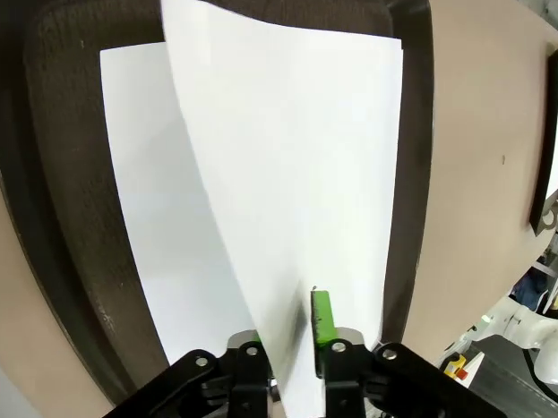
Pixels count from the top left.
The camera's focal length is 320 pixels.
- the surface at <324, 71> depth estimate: 8.0 inches
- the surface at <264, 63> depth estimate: 7.0 inches
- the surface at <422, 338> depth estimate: 16.9 inches
